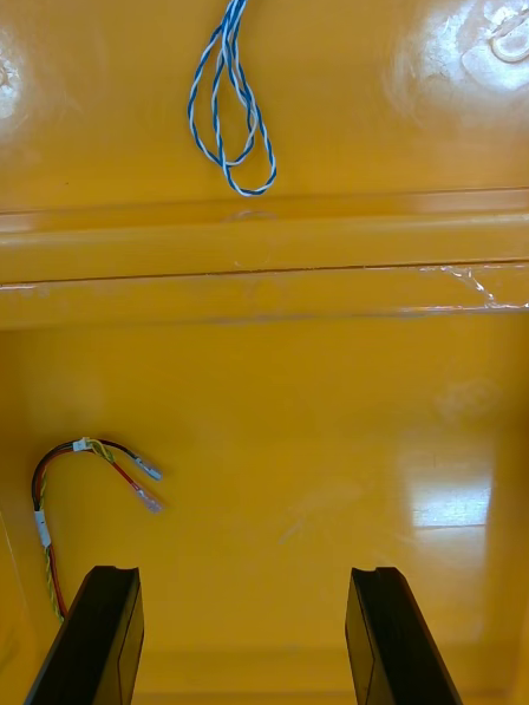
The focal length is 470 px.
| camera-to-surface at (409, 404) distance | 235 millimeters |
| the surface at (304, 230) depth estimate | 143 millimeters |
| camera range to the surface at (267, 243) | 144 millimeters |
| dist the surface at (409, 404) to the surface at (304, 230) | 127 millimeters |
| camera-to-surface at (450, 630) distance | 289 millimeters |
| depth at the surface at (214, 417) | 235 millimeters |
